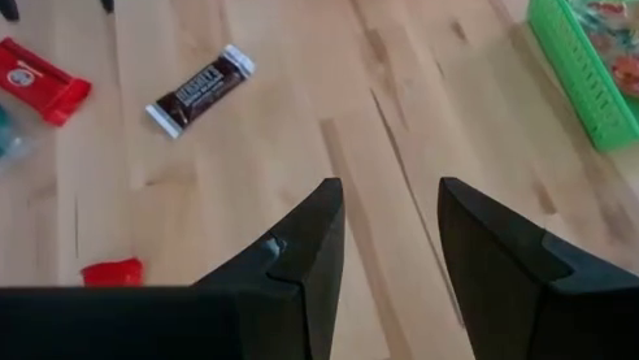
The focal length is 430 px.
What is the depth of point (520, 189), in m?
0.281
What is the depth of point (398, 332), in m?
0.243
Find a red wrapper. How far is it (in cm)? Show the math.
Location: (9, 66)
Edge pixels: (19, 97), (43, 60)
Apparent size = √((43 - 19)² + (97 - 60)²) = 44 px
True size ≈ 3.1 cm
Distance from the camera = focal length × true size / apparent size = 430 × 3.1 / 44 = 30.3 cm
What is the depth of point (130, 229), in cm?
26.5
